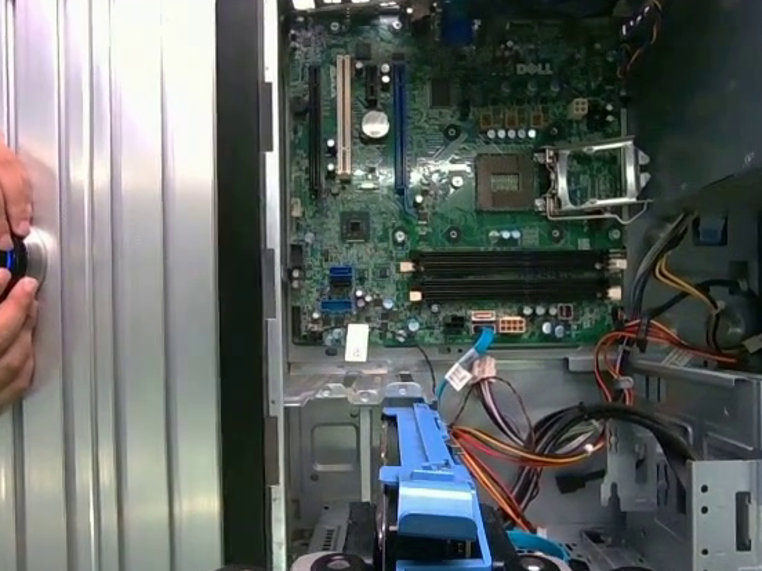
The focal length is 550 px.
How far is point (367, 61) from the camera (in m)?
0.40
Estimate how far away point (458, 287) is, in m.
0.40
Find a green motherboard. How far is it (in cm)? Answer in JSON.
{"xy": [424, 242], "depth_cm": 40.0}
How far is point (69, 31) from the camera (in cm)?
41.4
